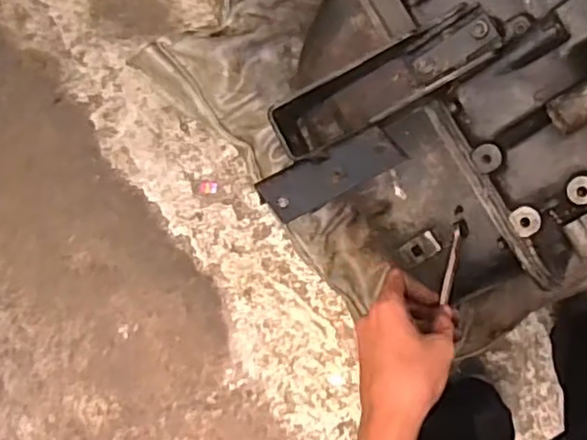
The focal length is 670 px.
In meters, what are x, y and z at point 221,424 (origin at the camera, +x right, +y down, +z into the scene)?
(-0.135, 0.390, 1.284)

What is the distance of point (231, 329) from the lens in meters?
1.29

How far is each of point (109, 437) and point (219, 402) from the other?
0.23m

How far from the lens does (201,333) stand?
50.72 inches

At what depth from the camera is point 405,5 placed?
55.6cm

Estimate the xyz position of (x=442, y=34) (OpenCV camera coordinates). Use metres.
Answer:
(0.122, -0.151, 0.534)

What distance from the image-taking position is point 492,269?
1.874 feet

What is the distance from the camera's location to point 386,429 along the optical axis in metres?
0.46

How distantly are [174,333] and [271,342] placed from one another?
0.19 metres

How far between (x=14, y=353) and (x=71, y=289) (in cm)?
17.3

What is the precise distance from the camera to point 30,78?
1.37 meters

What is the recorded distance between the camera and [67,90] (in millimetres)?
1365

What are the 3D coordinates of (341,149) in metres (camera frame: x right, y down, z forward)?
(0.036, -0.052, 0.489)

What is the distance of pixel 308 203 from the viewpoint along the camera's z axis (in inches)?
18.40

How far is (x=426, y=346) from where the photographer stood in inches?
19.08
